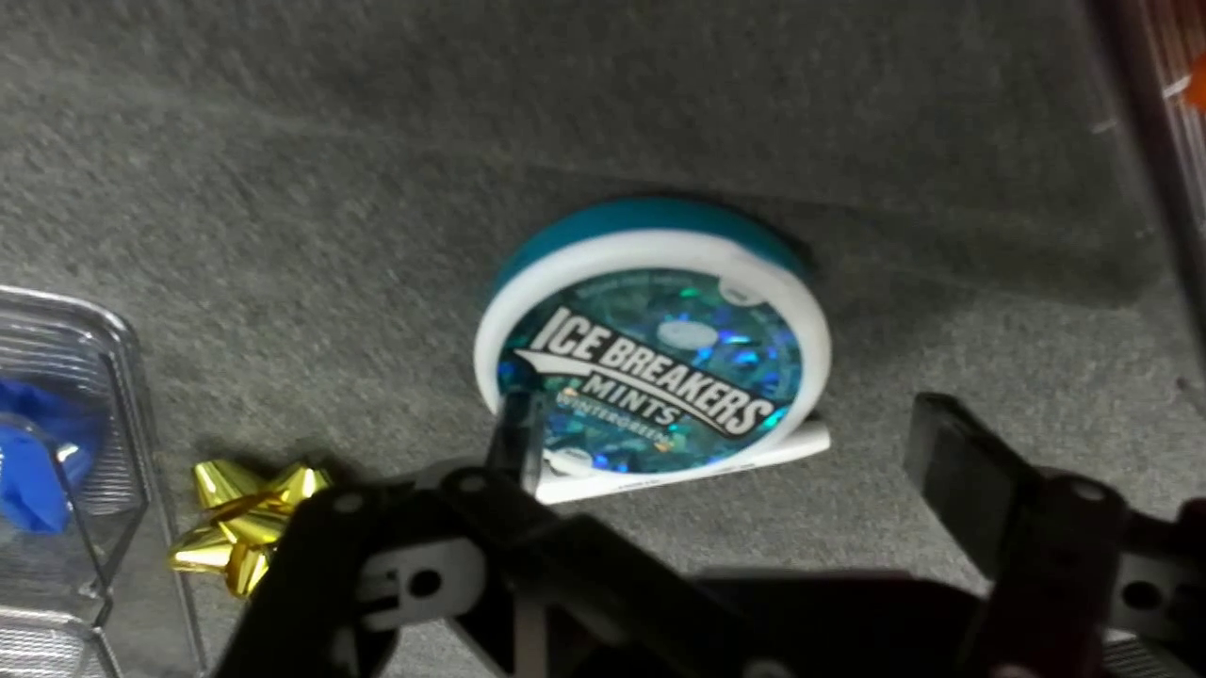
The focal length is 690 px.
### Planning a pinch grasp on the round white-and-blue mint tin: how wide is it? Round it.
3 inches.

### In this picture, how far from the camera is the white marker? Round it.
8 inches.

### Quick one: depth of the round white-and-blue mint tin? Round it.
6 inches.

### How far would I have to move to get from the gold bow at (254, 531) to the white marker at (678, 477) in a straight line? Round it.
5 inches.

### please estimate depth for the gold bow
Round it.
8 inches.

